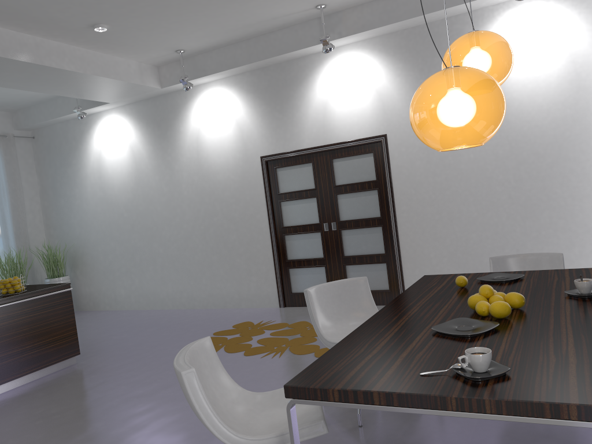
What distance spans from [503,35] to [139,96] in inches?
194

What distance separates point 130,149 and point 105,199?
984 mm

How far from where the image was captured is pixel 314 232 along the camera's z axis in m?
6.64

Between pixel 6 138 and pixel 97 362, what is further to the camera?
pixel 6 138

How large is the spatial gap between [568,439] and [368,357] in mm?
1485

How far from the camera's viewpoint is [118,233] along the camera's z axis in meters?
8.22

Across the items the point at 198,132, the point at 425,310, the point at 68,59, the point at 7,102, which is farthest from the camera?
the point at 7,102

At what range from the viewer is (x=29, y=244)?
8.68 meters

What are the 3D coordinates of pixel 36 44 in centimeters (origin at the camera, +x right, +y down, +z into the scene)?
(-278, -190, 549)

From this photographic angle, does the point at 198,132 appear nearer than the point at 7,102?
Yes

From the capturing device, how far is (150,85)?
6974 mm

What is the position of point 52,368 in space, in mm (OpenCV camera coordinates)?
(-2447, 1472, 5148)

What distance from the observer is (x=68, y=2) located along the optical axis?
4757mm

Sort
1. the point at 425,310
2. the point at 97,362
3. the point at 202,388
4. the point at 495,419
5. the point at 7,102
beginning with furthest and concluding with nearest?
the point at 7,102 → the point at 97,362 → the point at 425,310 → the point at 202,388 → the point at 495,419

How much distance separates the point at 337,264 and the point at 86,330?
3567 millimetres

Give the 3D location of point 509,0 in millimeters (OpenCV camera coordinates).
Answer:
(2220, -2304, 5342)

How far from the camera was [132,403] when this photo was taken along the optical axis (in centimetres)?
399

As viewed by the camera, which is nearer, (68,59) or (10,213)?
(68,59)

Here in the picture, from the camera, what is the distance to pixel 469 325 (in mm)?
2164

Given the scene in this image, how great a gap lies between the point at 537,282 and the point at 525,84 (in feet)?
10.5

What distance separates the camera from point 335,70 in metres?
6.28

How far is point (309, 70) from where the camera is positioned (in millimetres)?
6443

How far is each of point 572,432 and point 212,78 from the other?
583 centimetres
